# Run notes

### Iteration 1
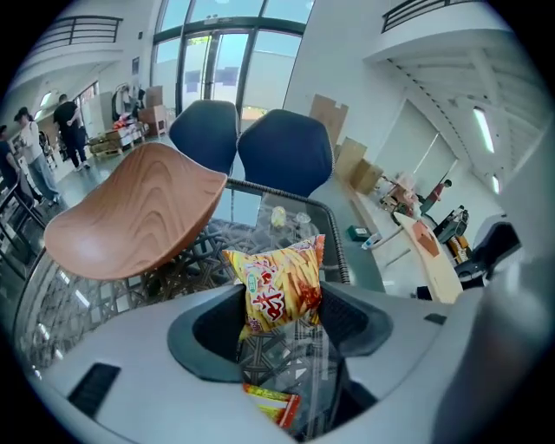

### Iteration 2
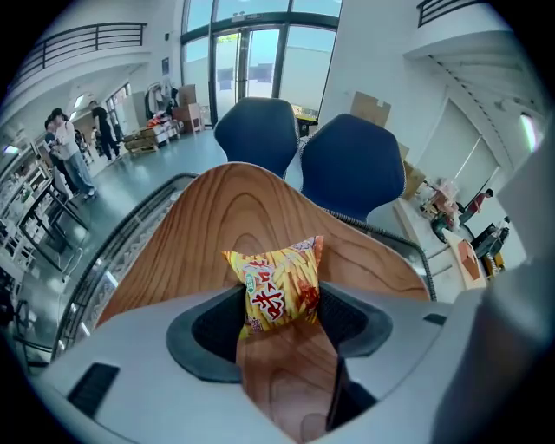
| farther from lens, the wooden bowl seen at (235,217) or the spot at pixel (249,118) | the spot at pixel (249,118) |
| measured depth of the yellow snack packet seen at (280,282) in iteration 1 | 0.081 m |
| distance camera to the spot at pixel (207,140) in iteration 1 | 0.605 m |
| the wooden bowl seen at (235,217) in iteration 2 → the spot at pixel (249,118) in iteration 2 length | 0.642 m |
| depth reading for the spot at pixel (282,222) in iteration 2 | 0.158 m |
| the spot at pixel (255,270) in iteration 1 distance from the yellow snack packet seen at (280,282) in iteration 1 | 0.018 m |
